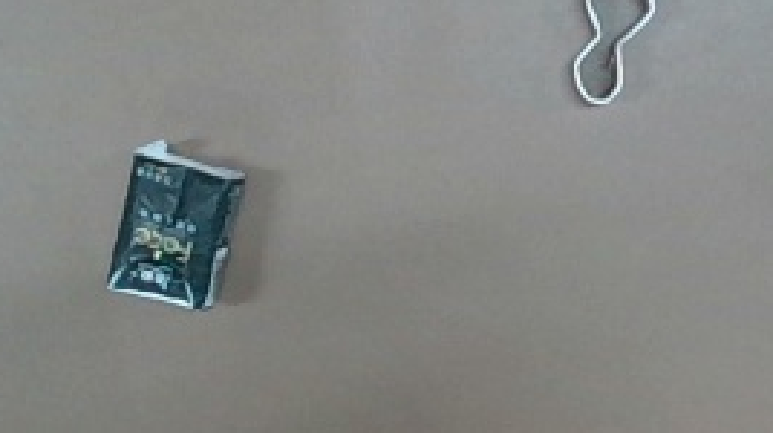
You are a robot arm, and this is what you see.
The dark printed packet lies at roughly 0.583 m from the camera.
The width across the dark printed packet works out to 0.055 m.
